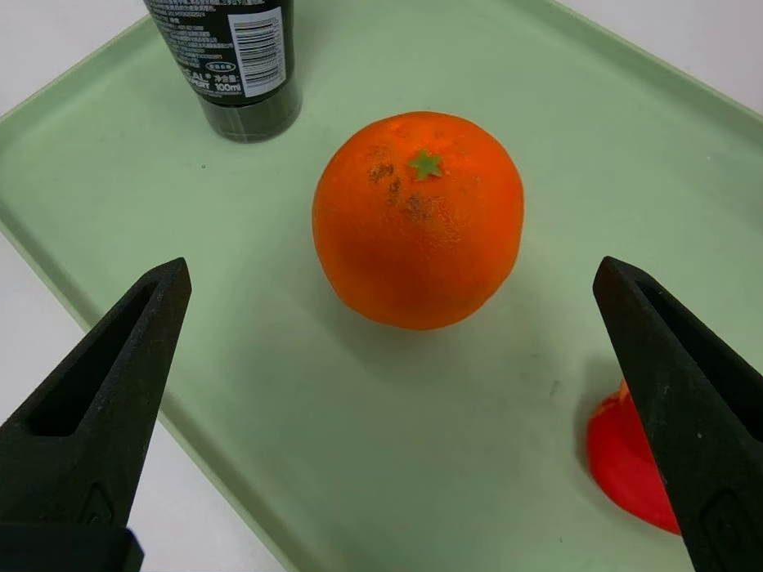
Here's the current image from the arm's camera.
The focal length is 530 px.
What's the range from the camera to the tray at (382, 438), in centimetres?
Depth: 20.2cm.
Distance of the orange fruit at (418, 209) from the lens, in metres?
It's 0.155m away.
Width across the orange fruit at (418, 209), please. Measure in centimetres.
Just about 6.7cm.
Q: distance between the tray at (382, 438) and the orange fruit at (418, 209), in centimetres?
That's roughly 9.3cm.
